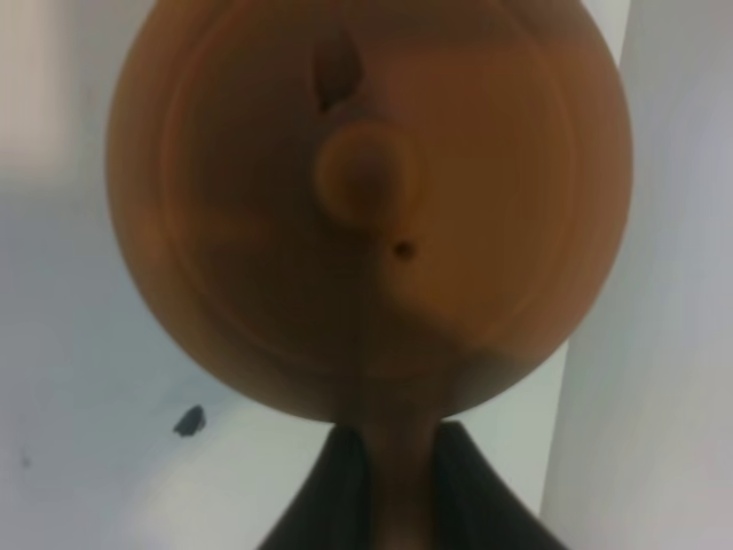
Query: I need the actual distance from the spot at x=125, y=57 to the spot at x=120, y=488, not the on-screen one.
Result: It comes to 10.9 centimetres.
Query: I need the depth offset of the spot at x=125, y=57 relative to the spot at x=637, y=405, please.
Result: Around -21.1 centimetres, I think.
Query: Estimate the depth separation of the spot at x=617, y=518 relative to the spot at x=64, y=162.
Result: Approximately 25.5 centimetres.
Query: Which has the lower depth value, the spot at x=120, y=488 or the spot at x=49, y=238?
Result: The spot at x=49, y=238 is closer.
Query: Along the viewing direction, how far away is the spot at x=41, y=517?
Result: The spot at x=41, y=517 sits about 17.1 centimetres away.
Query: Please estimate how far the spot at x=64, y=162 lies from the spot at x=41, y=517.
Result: They're about 8.8 centimetres apart.
